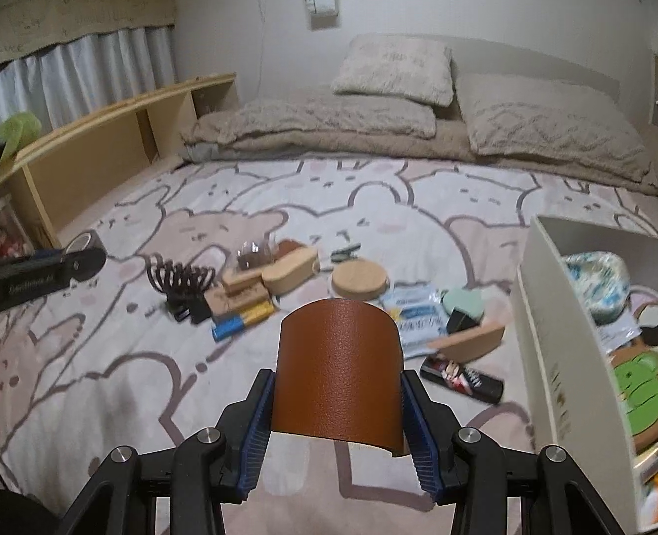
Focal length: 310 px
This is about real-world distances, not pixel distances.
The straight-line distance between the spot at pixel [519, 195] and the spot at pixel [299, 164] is 558 mm.
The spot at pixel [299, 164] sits 805 mm from the camera.
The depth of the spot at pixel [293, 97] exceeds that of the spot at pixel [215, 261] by 409 mm.
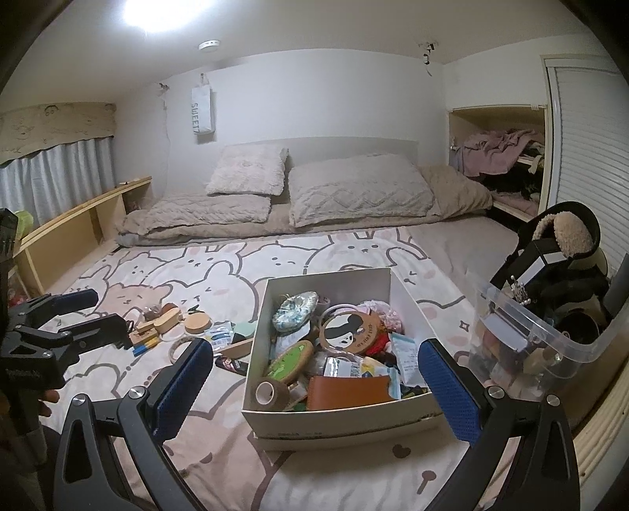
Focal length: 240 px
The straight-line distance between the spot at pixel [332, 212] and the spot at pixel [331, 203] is 41 mm.
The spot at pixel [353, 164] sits 1128 mm from the camera.
